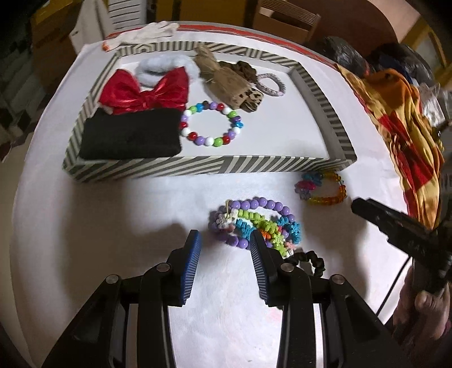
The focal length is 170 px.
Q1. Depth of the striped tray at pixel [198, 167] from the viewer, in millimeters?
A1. 143 millimeters

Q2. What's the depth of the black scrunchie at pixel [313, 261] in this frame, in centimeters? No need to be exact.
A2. 14 centimeters

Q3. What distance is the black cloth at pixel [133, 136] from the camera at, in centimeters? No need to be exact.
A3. 13 centimeters

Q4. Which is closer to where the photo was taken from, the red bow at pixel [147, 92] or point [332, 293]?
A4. point [332, 293]

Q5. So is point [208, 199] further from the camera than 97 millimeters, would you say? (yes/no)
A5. yes

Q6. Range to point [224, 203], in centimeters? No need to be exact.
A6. 16 centimeters

